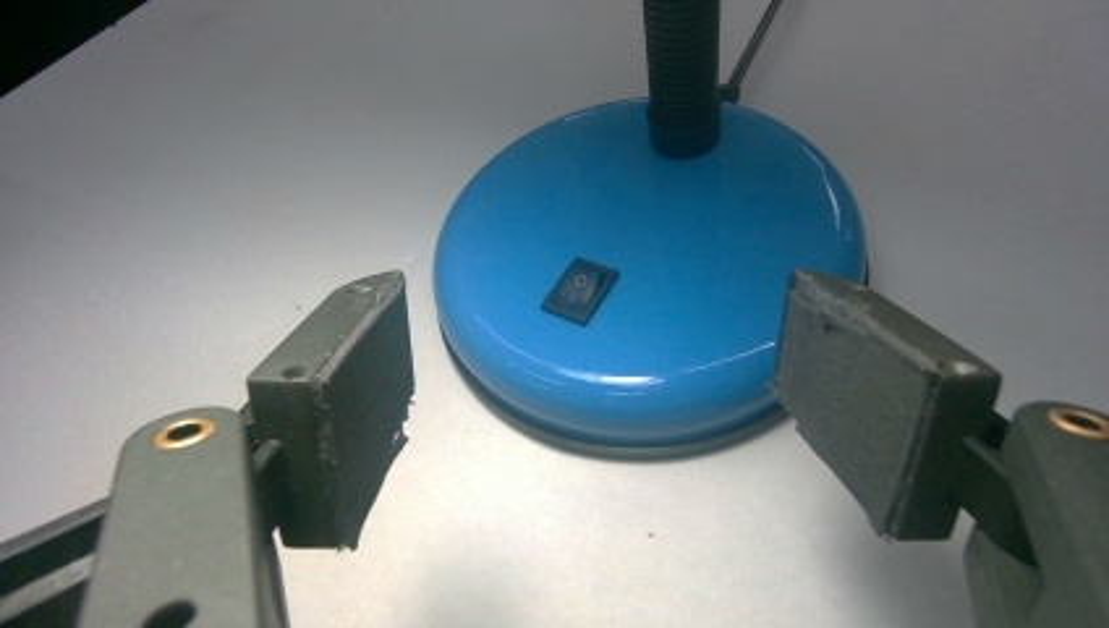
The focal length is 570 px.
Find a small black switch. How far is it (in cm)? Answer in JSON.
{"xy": [584, 286], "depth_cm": 16.4}
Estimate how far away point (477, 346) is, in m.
0.167
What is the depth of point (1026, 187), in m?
0.190
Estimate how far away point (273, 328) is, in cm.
21.3
